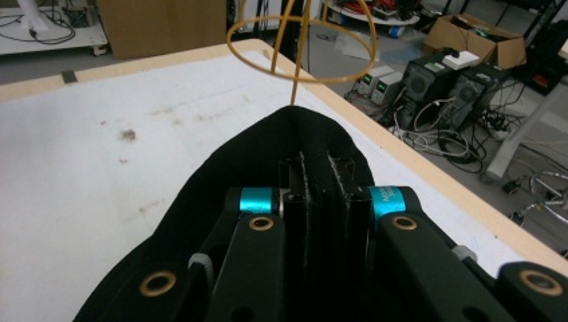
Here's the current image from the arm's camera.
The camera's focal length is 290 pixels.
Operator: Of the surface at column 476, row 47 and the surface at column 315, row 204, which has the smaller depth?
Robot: surface at column 315, row 204
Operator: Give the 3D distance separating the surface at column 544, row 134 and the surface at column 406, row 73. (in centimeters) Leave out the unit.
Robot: 107.2
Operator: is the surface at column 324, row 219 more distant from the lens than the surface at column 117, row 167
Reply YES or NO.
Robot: NO
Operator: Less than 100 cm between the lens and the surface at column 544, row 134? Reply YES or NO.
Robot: NO
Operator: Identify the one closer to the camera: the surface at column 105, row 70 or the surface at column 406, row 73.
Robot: surface at column 105, row 70
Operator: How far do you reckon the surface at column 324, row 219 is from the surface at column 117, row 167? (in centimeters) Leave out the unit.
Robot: 38.8
